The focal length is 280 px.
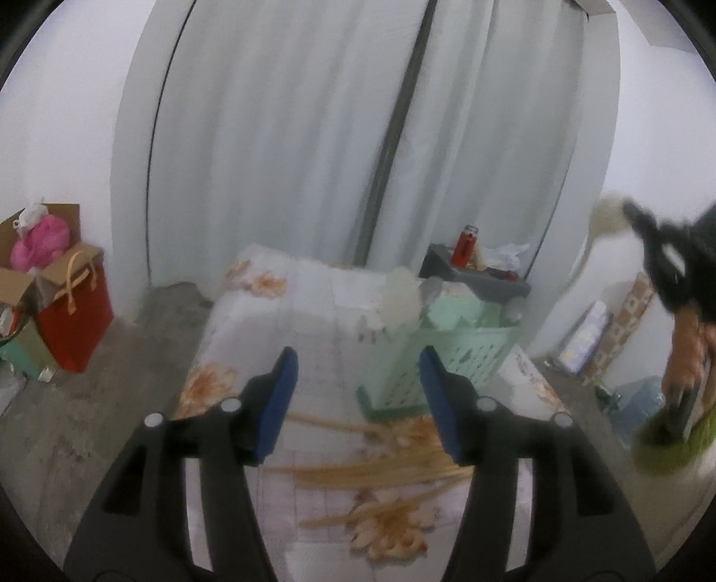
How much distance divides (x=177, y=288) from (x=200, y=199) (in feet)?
1.619

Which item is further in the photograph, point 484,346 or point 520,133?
point 520,133

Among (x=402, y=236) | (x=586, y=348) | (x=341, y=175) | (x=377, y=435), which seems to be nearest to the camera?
(x=377, y=435)

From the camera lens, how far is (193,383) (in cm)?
27.7

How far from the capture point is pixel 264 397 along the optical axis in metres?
0.079

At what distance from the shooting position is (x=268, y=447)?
70 millimetres

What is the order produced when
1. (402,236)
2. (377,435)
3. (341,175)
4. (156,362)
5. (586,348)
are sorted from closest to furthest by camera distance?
(377,435)
(156,362)
(341,175)
(402,236)
(586,348)

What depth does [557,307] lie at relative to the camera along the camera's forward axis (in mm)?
1256

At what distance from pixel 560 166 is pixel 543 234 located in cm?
43.9

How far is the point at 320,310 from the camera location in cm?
49.0

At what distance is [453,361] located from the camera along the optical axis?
288mm

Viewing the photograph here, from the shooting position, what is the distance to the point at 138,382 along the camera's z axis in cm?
65.4

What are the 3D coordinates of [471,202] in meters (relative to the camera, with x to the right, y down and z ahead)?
(0.577, -0.426, 1.302)

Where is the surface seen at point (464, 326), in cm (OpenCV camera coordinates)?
(13.4, 5.4, 33.4)

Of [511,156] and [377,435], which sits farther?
[511,156]

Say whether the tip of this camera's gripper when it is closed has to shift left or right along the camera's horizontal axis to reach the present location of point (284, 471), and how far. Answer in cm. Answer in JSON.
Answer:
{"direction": "left", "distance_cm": 7.4}

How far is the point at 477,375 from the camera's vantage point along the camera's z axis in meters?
0.326

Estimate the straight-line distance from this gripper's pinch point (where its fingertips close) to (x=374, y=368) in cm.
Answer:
18.4

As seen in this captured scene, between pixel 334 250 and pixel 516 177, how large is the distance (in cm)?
106.2

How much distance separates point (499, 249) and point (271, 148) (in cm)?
128.7

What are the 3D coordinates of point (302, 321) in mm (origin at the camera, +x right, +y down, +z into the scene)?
(-96, 62, 446)

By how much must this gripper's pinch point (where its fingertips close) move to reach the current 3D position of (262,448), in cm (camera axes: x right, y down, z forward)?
(-2.8, 1.3, -6.5)

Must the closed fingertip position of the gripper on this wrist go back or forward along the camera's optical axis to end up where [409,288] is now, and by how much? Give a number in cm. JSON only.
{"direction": "forward", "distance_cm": 11.6}

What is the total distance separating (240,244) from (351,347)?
875 mm

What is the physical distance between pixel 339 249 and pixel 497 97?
3.599 ft

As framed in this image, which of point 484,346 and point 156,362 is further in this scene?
point 156,362

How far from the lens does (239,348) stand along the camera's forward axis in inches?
13.63
